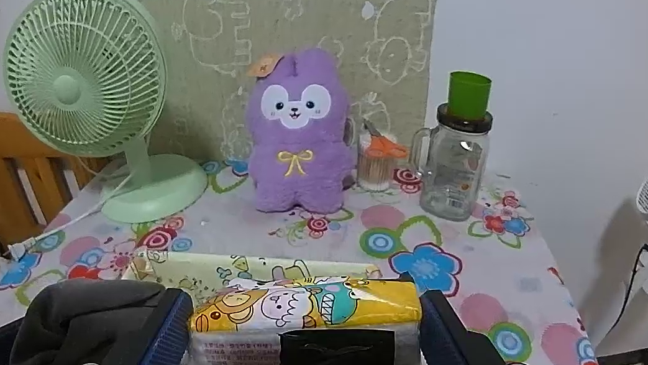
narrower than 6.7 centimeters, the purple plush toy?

No.

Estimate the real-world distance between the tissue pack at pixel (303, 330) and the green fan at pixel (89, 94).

Looks like 37.1 centimeters.

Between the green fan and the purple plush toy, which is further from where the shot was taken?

The purple plush toy sits farther back.

